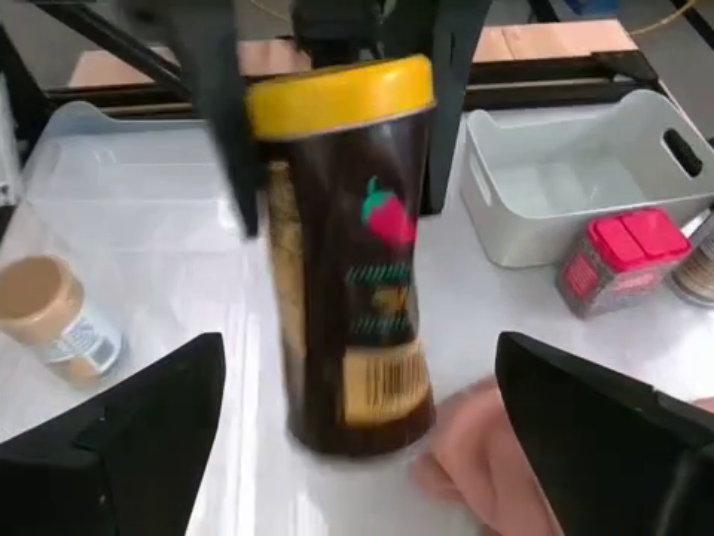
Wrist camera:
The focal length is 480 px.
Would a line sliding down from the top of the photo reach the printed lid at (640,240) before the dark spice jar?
no
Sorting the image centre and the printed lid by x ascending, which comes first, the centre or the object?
the centre
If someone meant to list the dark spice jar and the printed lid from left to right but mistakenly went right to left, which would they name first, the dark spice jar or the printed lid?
the printed lid
